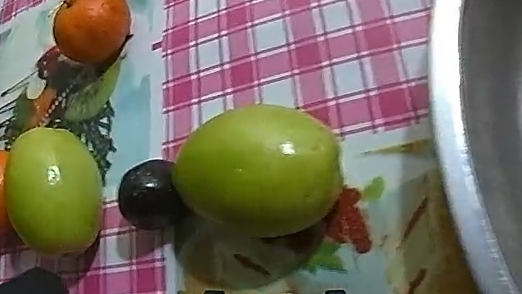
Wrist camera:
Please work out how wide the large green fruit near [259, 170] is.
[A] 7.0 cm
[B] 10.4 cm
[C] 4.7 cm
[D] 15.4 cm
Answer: [C] 4.7 cm
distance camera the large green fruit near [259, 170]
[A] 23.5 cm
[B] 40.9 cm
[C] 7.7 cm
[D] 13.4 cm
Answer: [D] 13.4 cm
